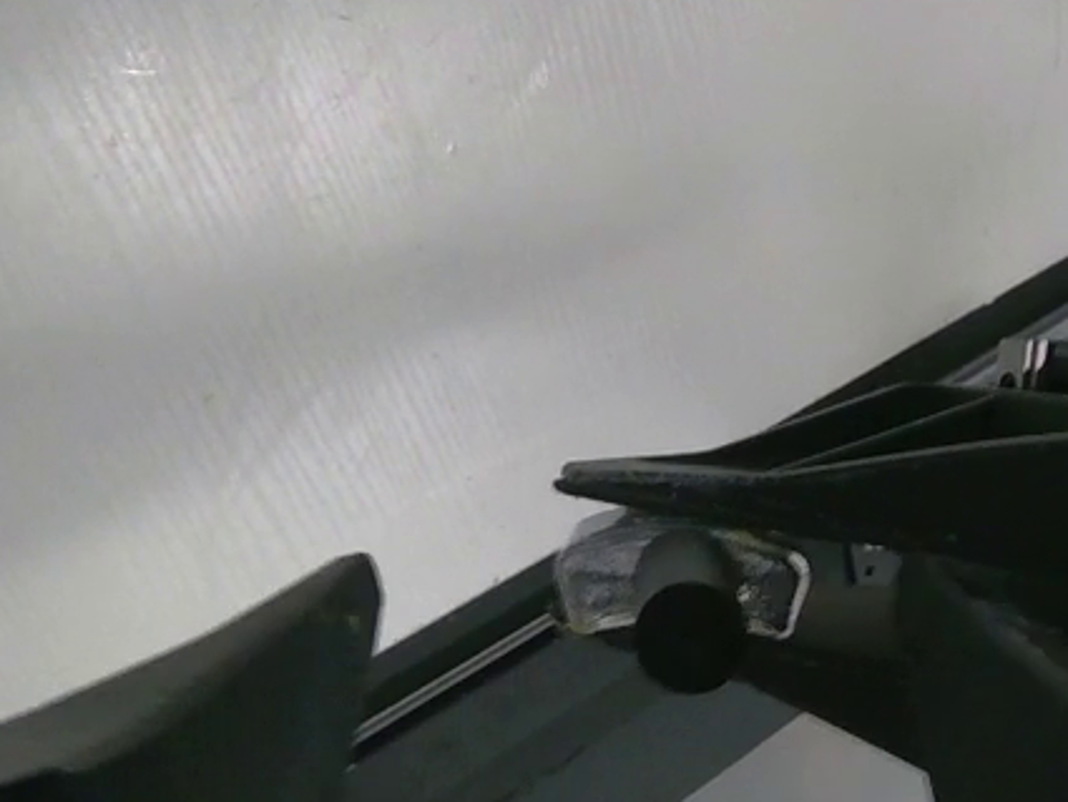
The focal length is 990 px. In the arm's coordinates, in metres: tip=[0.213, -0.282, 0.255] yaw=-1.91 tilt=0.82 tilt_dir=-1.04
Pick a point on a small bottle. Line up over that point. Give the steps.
Small bottle: pixel (679, 592)
Spot straight below the gripper: (246, 345)
Error right in the image ≈ 0.010 m
Error up in the image ≈ -0.006 m
Image right, in the arm's axes = (cos(yaw), sin(yaw)) = (cos(-1.91), sin(-1.91)) = (-0.333, -0.943)
Image up, in the arm's axes = (-sin(yaw), cos(yaw)) = (0.943, -0.333)
Move = error right · image right + error up · image up = 0.010 · (-0.333, -0.943) + (-0.006) · (0.943, -0.333) = (-0.009, -0.007) m
Goal = tip + move = (0.213, -0.282) + (-0.009, -0.007) = (0.204, -0.289) m
Length of the move = √((-0.009)² + (-0.007)²) = 0.011 m
Lined up to begin with (within 0.02 m)? 0.011 < 0.02, so yes
